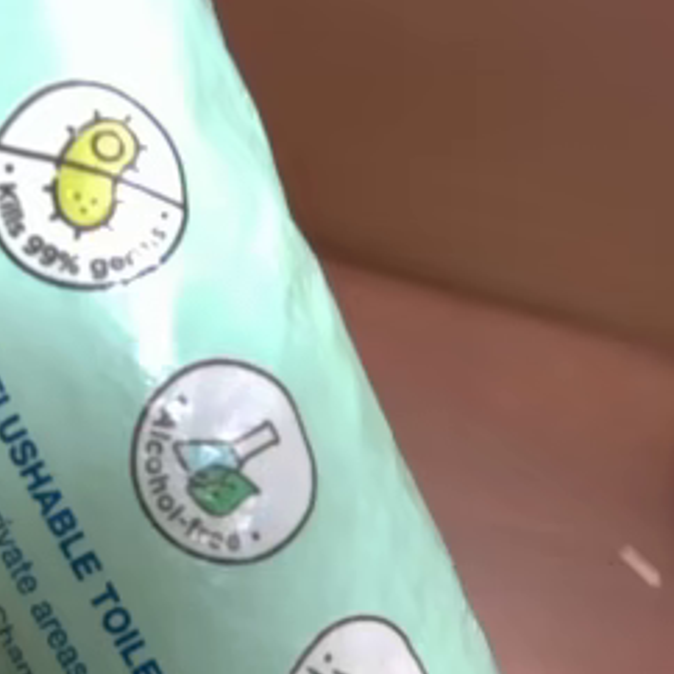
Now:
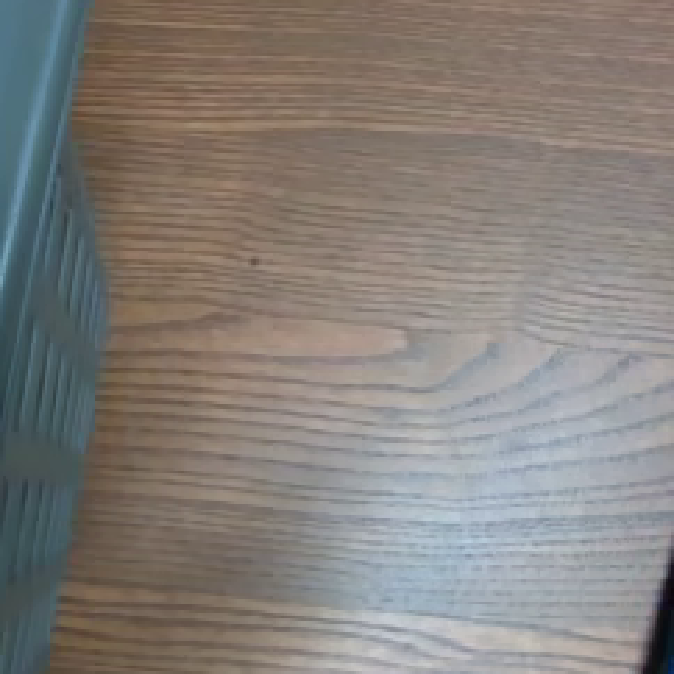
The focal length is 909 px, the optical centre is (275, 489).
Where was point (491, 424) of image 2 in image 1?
hidden
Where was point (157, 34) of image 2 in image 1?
hidden
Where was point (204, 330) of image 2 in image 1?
hidden
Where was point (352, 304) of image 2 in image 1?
hidden
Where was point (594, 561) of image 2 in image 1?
out of view
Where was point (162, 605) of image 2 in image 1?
out of view
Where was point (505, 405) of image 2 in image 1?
hidden
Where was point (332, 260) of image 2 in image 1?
hidden
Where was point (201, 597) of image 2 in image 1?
out of view
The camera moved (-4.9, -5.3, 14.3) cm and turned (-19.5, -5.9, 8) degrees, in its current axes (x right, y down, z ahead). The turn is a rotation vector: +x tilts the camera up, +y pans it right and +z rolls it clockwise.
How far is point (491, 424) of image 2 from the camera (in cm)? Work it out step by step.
In image 1: hidden, so can't triangulate
Depth ≈ 39.4 cm
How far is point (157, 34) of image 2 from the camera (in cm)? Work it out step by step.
In image 1: hidden, so can't triangulate
Depth ≈ 39.8 cm
